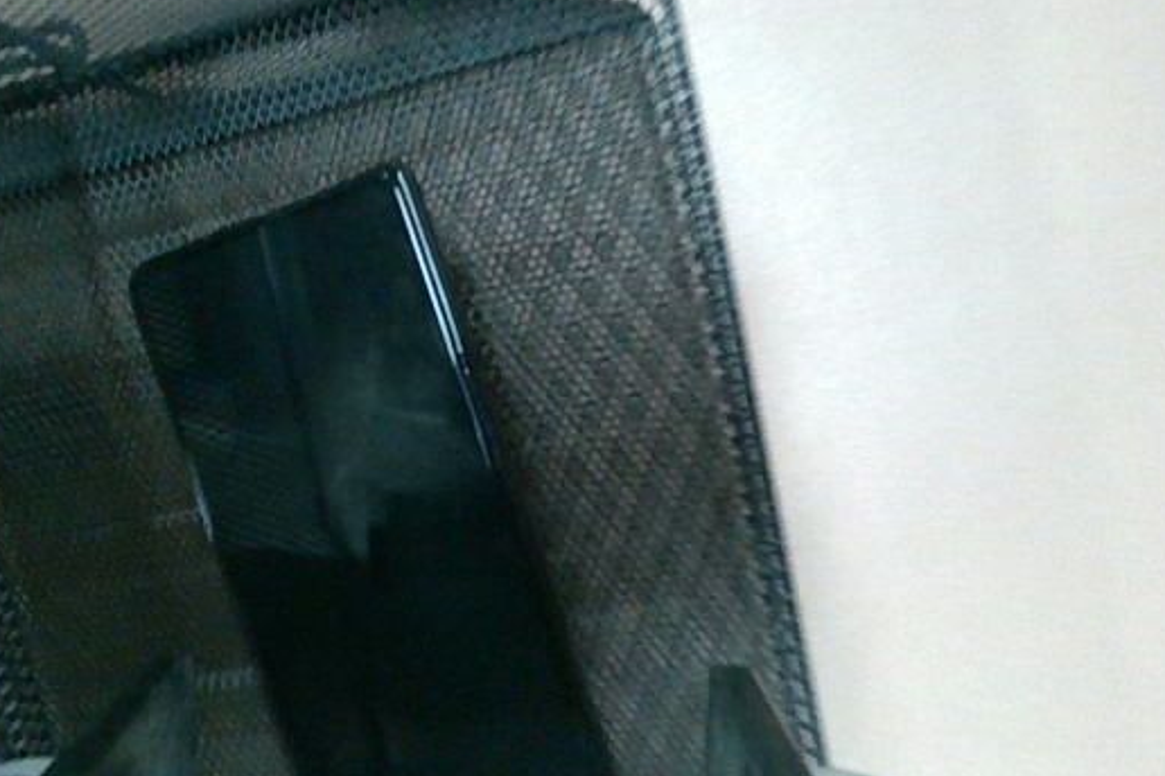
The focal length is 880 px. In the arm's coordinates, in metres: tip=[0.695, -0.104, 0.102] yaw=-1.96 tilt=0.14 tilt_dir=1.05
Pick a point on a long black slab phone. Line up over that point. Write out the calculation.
Long black slab phone: at (366, 519)
Going straight down, the gripper lands at: (497, 591)
Error right in the picture ≈ -0.031 m
Error up in the picture ≈ 0.018 m
Picture right, in the arm's axes = (cos(yaw), sin(yaw)) = (cos(-1.96), sin(-1.96)) = (-0.379, -0.925)
Picture up, in the arm's axes = (-sin(yaw), cos(yaw)) = (0.925, -0.379)
Move = error right × picture right + error up × picture up = -0.031 × (-0.379, -0.925) + 0.018 × (0.925, -0.379) = (0.028, 0.022) m
Target = tip + move = (0.695, -0.104) + (0.028, 0.022) = (0.723, -0.082) m
Length of the move = √(0.028² + 0.022²) = 0.036 m
Lined up before the move (within 0.02 m)? 0.036 ≥ 0.02, so no
